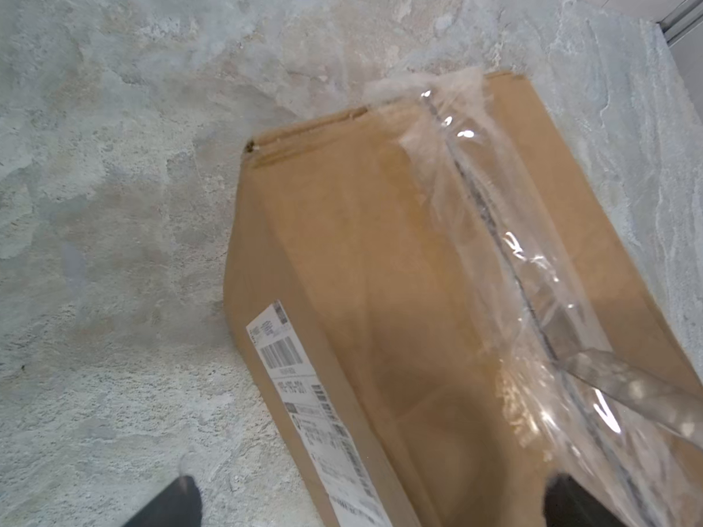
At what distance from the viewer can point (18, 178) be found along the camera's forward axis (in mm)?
230

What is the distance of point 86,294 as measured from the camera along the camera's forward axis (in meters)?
0.224

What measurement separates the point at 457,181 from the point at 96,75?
0.258 m

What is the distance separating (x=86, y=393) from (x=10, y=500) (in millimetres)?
50

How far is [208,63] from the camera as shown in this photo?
0.967ft

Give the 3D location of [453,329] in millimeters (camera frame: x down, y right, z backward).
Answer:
(18, 30, -111)

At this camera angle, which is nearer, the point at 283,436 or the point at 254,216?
the point at 254,216

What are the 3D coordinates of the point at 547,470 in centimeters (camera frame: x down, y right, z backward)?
(5.6, 5.7, -10.7)

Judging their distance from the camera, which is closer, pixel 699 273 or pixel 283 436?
pixel 283 436

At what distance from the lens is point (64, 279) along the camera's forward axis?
0.731 ft

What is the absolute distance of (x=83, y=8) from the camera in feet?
0.901

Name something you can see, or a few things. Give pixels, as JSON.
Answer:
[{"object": "white shipping label", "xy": [310, 414]}]

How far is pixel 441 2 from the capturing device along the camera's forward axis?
1.365ft

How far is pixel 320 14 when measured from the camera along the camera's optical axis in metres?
0.349

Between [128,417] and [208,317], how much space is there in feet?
0.207

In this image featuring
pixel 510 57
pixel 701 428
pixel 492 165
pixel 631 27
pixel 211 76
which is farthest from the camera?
pixel 631 27

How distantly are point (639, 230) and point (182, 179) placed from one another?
0.469 meters

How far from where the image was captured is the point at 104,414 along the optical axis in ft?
0.688
